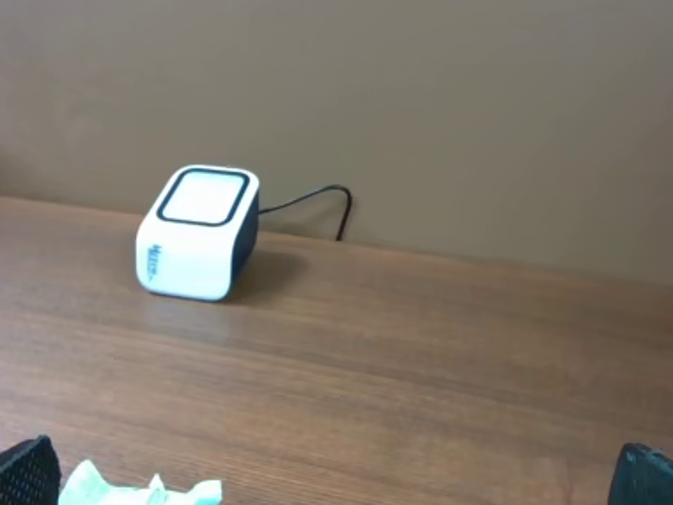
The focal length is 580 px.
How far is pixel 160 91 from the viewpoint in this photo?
62.2 cm

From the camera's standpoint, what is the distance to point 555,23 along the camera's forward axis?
0.511 metres

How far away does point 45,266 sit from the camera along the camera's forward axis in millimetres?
555

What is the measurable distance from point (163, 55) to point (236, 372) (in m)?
0.365

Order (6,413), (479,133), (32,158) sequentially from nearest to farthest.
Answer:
(6,413) < (479,133) < (32,158)

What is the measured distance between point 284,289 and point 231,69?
23.9 cm

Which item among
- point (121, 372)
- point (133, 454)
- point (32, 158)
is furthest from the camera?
point (32, 158)

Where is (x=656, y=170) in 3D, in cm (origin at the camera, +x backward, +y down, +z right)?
(-54.5, -7.7, 30.4)

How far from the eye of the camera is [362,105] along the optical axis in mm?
580

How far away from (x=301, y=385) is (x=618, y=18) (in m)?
0.412

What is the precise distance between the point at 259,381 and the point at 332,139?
288mm

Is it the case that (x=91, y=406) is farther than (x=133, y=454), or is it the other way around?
(x=91, y=406)

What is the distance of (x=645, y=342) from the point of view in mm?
482

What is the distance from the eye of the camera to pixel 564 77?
528 mm

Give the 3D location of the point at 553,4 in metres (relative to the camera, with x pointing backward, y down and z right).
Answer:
(-0.504, -0.217, 0.190)

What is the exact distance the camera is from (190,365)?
0.423m

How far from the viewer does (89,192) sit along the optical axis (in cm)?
69.6

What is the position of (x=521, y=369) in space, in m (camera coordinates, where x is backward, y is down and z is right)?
(-0.441, 0.090, 0.142)

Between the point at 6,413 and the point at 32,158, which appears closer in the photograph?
the point at 6,413

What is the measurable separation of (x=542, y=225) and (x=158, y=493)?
0.458 metres

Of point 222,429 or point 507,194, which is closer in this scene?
point 222,429

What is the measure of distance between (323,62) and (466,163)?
17.5 centimetres

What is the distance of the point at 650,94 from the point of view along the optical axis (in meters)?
0.518
